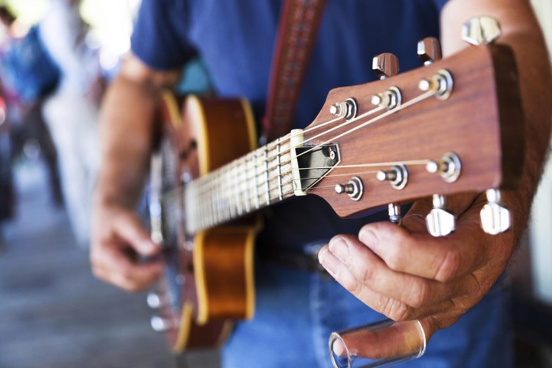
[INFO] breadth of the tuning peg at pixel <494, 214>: 16 mm.
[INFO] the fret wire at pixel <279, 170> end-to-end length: 47 mm.
